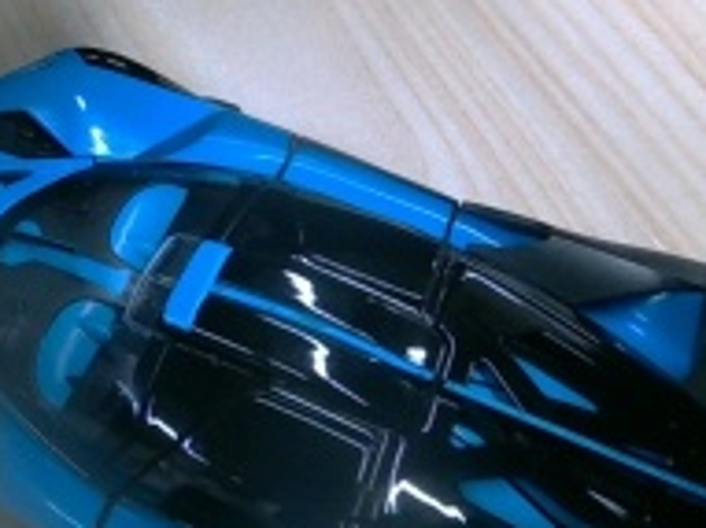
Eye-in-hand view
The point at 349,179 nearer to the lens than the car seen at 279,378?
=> No
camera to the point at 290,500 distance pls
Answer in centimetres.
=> 7.6
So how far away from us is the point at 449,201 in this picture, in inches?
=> 4.0
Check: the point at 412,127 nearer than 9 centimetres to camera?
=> No
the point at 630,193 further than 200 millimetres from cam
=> No
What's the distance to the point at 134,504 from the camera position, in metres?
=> 0.081
